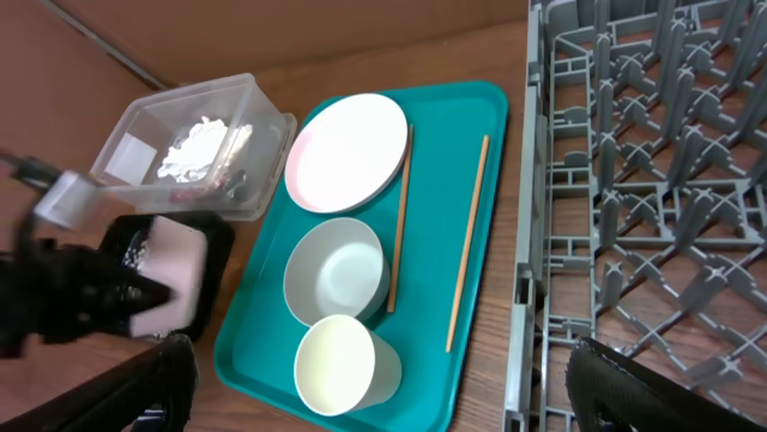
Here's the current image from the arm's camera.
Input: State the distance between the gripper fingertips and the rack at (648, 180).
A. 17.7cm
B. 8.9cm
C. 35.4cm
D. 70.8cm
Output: C
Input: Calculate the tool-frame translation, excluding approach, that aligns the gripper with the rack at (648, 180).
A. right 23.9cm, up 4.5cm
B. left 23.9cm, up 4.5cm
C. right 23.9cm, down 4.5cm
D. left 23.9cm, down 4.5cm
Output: C
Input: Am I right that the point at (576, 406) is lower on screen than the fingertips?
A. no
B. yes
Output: B
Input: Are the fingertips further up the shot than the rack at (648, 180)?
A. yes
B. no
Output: B
